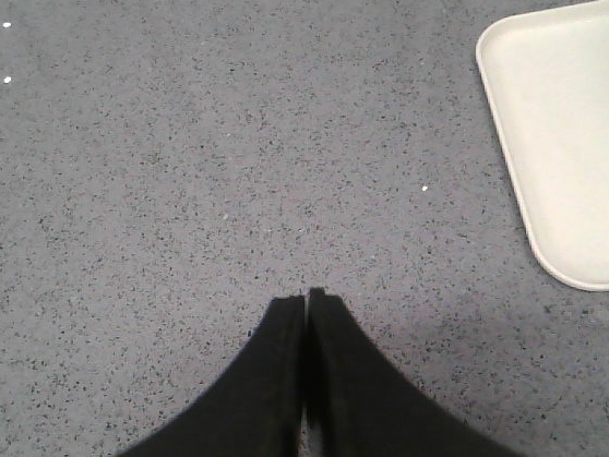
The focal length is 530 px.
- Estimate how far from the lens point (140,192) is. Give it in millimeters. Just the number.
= 415
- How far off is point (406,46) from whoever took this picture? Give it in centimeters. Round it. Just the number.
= 43
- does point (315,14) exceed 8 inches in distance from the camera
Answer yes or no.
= Yes
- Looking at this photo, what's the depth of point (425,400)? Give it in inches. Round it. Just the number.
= 3
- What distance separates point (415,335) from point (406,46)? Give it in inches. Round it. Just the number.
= 9
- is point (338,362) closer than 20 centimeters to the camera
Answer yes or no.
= Yes
